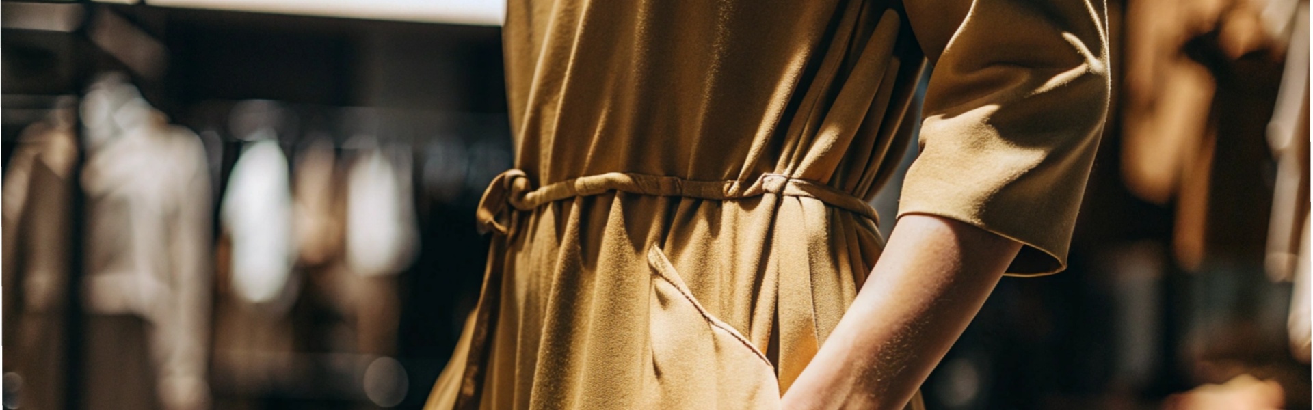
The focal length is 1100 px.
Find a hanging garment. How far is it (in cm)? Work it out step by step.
Position in the image: (260, 225)
Endpoints: (258, 138), (262, 304)
Size in the image = sqrt((262 - 258)^2 + (304 - 138)^2) = 166 px
True size ≈ 60.0 cm
Depth = focal length * true size / size in the image = 1100 * 60.0 / 166 = 397.6 cm
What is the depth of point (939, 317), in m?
1.221
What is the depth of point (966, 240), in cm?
121.6
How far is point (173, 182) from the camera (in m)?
3.933
